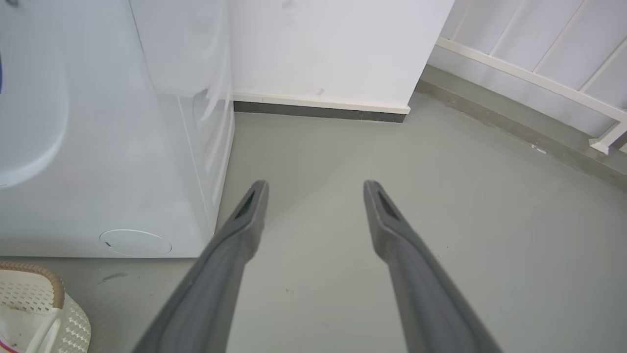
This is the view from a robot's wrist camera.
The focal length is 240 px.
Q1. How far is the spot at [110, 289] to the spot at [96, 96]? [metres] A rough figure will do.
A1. 0.40

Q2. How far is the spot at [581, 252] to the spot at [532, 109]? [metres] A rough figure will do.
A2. 0.89

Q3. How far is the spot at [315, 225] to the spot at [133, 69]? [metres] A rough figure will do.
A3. 0.49

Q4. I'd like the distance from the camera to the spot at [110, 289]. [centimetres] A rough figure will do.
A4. 44

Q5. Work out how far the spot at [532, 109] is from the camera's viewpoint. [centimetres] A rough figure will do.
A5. 124

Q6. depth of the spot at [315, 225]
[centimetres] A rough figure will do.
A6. 62

